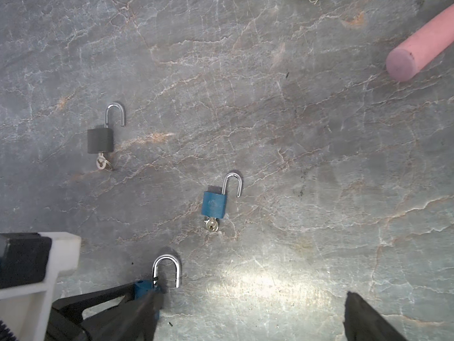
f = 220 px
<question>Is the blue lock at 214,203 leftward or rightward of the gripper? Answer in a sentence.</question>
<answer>That's left.</answer>
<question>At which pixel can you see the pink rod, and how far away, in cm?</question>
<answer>439,30, 16.6 centimeters</answer>
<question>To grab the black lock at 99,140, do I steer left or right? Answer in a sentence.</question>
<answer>It's left for the black lock at 99,140.</answer>
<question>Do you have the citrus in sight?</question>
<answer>nope</answer>
